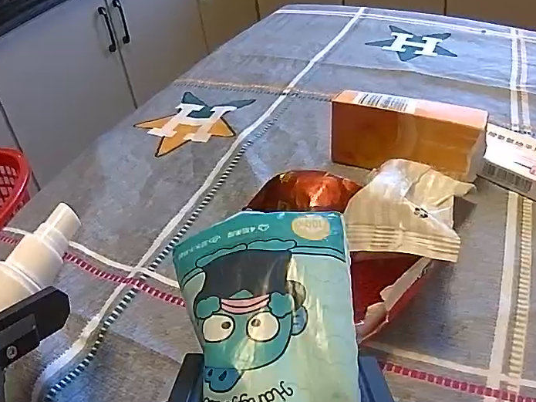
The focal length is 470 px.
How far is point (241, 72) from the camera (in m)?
0.467
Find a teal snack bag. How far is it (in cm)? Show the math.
Position in the image: (265, 281)
Endpoints: (203, 354), (355, 341)
Apparent size = sqrt((355 - 203)^2 + (354 - 341)^2) = 153 px
Actual size: about 3.6 cm
Distance = focal length * actual size / apparent size = 470 * 3.6 / 153 = 11.1 cm
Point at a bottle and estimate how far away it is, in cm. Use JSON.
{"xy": [34, 263], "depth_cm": 17.9}
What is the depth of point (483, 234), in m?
0.267
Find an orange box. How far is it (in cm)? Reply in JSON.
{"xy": [372, 127], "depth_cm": 30.5}
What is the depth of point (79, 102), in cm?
106.1
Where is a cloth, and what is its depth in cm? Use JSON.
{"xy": [514, 339], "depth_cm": 21.2}
